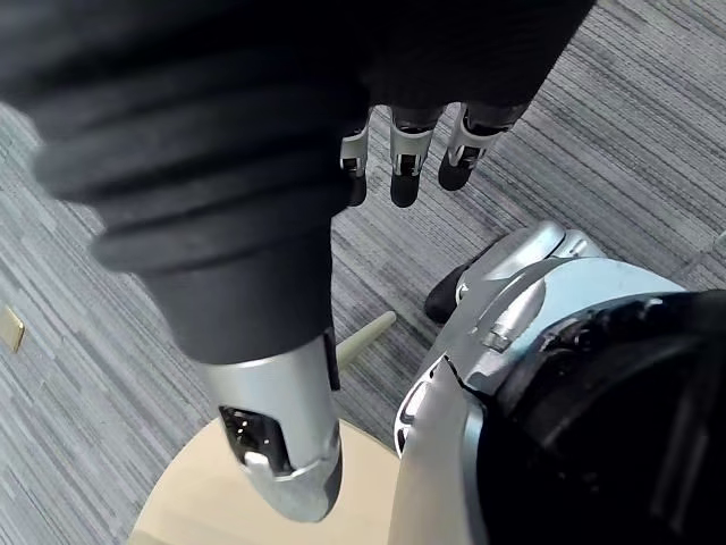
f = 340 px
Does pixel (20, 218) appear deeper in the image than pixel (348, 231)?
Yes
What depth does the camera see pixel (471, 377) at (cm)?
11.2 centimetres
Which one is less deep in the scene, pixel (640, 70) or pixel (610, 313)?
Pixel (610, 313)
